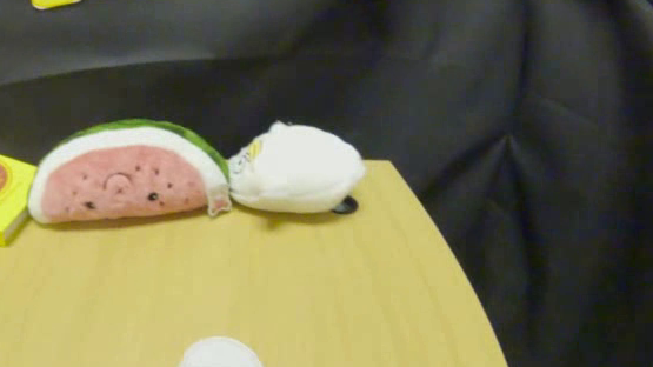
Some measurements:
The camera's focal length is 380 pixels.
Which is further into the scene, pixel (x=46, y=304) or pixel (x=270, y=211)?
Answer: Pixel (x=270, y=211).
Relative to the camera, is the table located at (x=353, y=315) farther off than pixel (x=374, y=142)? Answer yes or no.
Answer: No.
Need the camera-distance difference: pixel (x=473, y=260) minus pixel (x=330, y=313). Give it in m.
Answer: Approx. 0.611m.
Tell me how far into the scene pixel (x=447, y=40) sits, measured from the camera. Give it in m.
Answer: Approx. 0.778m.
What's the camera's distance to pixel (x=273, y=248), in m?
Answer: Approx. 0.466m.
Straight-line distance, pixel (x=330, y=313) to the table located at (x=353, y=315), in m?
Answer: Approx. 0.026m.
